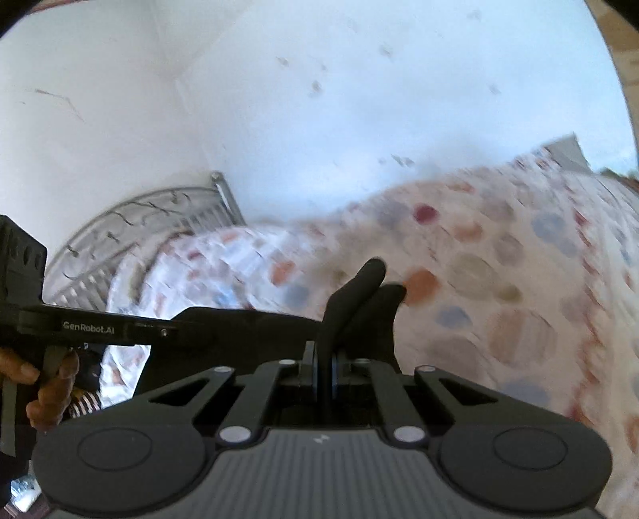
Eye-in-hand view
- I'd like to know the distance between pixel [149, 95] and the white wall at [320, 100]. (Unit: meters) A rough figure will do.
- 1.2 metres.
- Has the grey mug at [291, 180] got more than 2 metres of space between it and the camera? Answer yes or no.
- Can't see any grey mug.
- Camera-to-pixel [286, 83] range? (Unit: meters) A rough figure will do.
- 1.3 metres.
